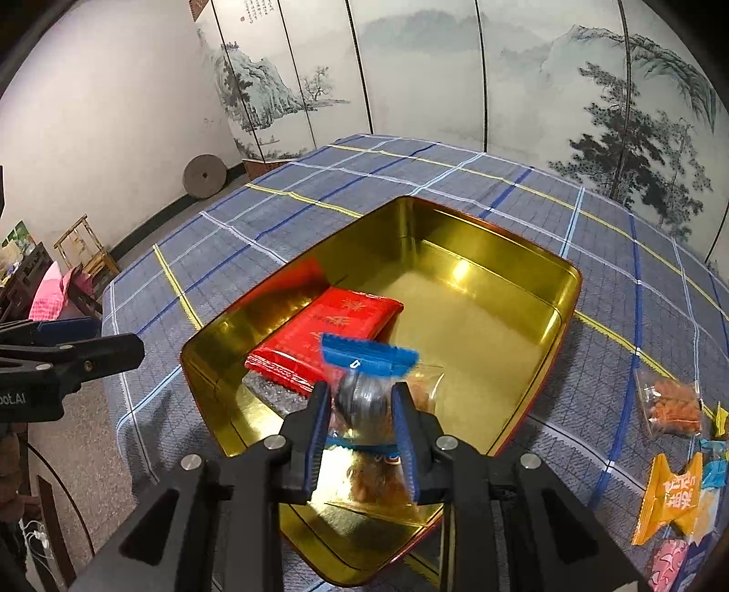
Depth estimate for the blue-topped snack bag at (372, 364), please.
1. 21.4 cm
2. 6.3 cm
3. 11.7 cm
3.
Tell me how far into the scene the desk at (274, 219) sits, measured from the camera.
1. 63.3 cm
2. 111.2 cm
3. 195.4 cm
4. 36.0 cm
4.
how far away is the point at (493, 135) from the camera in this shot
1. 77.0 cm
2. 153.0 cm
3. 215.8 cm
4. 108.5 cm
1.
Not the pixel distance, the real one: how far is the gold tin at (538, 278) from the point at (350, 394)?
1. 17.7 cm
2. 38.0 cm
1.
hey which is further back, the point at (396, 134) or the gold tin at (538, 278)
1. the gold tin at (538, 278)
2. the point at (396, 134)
2.
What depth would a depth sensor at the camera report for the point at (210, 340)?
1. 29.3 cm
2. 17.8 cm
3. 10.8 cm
2.
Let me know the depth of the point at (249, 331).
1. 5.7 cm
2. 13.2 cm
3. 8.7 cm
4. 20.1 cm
4.
